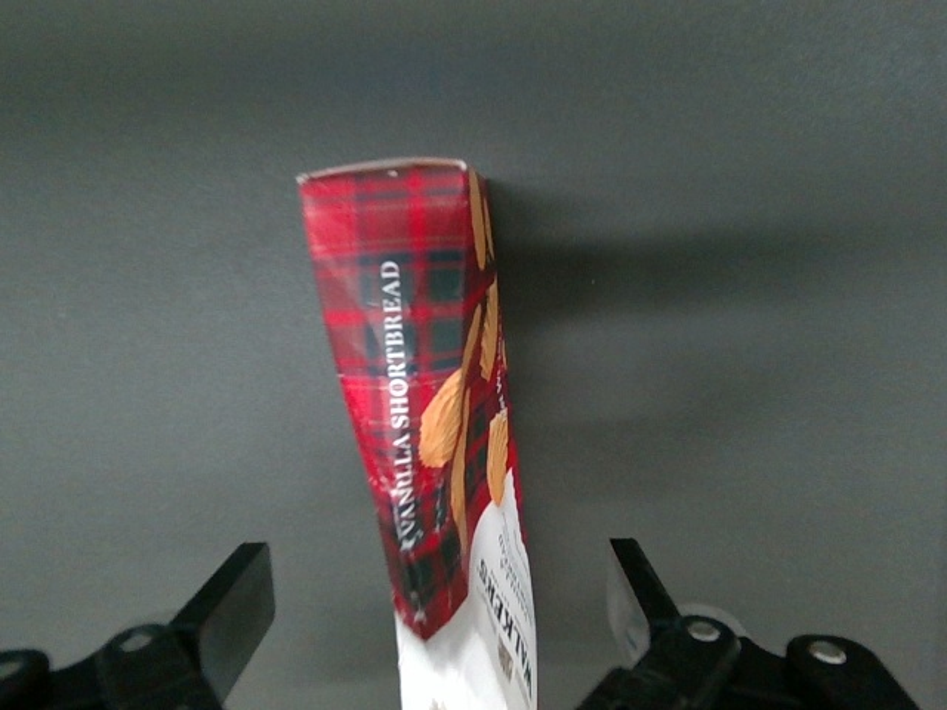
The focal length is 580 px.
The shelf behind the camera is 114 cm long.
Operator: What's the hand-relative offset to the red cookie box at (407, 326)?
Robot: I'd say 0.2 inches left, 2.6 inches up and 0.9 inches back.
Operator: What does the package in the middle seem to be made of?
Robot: It seems to be made of thin printed cardboard.
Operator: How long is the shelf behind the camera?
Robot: 114 cm
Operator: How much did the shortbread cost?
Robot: Can't tell from the photo.
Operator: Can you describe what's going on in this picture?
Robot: A red tartan box labelled vanilla shortbread, with a white section at its lower end, sits against a plain dark grey surface. Two black gripper fingers reach in from the bottom corners, one on each side of the box. A soft shadow stretches to the right of the box.
